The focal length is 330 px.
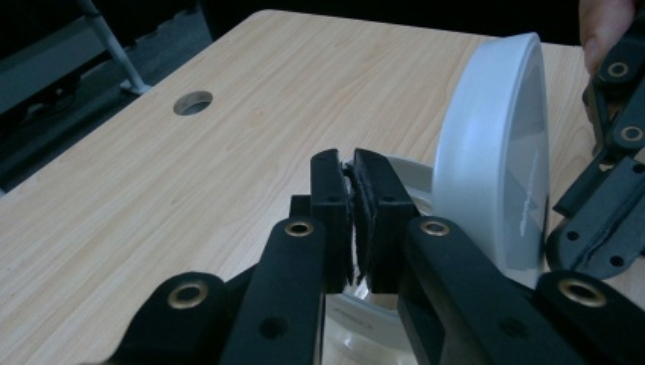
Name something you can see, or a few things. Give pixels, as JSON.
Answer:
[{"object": "lid", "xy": [493, 152]}]

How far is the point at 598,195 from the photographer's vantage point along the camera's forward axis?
0.360 feet

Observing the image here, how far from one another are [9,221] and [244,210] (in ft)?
0.785

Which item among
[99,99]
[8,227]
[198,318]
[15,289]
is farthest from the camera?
[99,99]

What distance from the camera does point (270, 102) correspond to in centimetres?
38.3

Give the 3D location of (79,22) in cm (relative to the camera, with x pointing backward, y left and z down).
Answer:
(-141.2, 104.7, -69.4)

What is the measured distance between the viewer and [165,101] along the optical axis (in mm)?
413

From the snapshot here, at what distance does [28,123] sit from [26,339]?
73.42 inches

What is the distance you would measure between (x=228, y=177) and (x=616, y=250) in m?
0.282

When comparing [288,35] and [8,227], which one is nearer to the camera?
[8,227]

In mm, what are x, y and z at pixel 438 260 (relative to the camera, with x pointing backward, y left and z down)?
(-64, -22, 15)

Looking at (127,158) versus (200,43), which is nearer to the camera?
(127,158)

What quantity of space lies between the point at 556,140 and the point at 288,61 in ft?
1.031

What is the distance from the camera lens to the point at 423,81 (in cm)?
37.0

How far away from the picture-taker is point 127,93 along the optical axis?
1678 mm

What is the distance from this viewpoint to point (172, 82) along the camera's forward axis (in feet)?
1.440

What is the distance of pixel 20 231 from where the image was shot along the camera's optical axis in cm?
31.0

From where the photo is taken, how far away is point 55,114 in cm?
162.4
